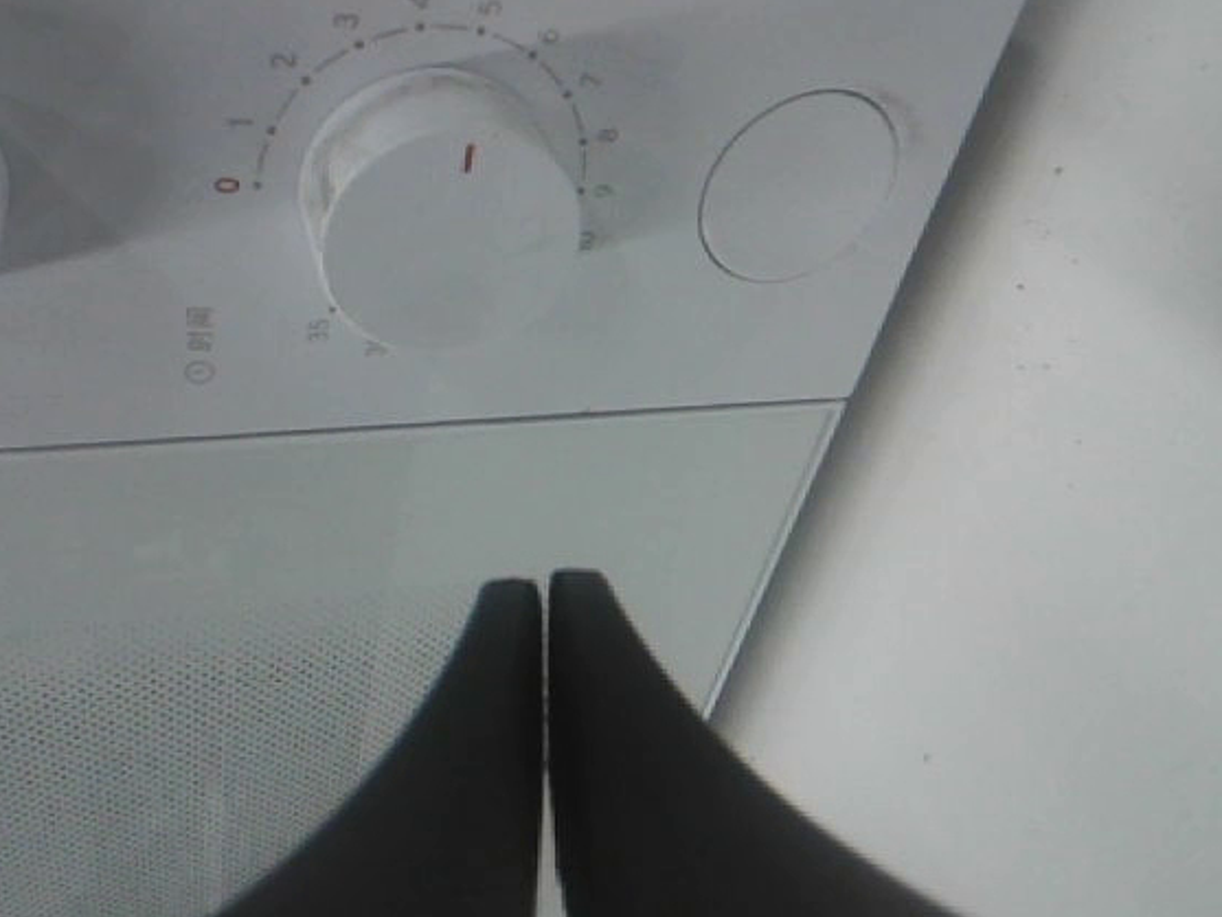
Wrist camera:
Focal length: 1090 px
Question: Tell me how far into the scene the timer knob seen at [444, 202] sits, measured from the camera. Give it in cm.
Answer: 14.0cm

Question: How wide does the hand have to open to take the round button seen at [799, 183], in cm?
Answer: 3.4cm

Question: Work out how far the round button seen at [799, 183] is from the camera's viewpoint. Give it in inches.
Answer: 6.9in

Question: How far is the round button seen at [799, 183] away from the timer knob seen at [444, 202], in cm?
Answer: 6.5cm

